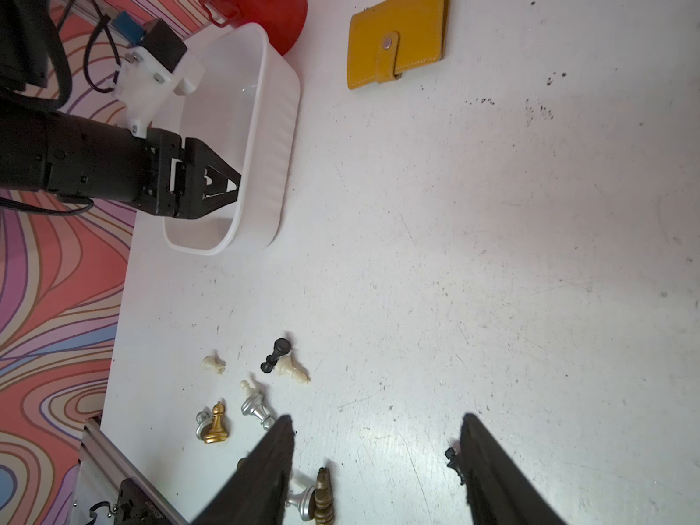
Lining my fingers up with the black pawn located at <280, 345> takes a sideways move of 10.8 centimeters to the left.
Aiming the end effector at the gold pawn located at <216, 435> requires, in the camera image, a move down.
The arm's lateral step to align the jaws with the gold pawn located at <216, 435> is 19.5 centimeters to the left.
Projected onto the approach axis, the distance from the fingertips to the black pawn located at <280, 345> comes to 18.3 centimeters.
In this image, the depth of the gold pawn located at <216, 435> is roughly 35.0 centimeters.
